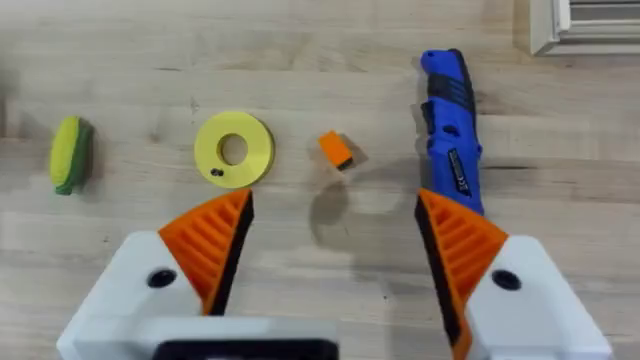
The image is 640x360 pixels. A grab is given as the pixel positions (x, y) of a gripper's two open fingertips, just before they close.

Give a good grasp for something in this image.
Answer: [[48, 162], [99, 150]]

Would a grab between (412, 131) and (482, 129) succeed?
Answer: Yes

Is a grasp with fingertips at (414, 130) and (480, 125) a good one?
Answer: Yes

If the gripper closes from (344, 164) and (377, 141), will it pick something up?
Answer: No

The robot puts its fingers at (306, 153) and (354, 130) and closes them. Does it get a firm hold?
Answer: Yes

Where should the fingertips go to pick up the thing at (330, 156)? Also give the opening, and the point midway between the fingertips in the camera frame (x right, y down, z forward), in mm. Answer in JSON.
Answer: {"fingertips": [[318, 161], [351, 139]], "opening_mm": 43, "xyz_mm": [12, -26, 397]}

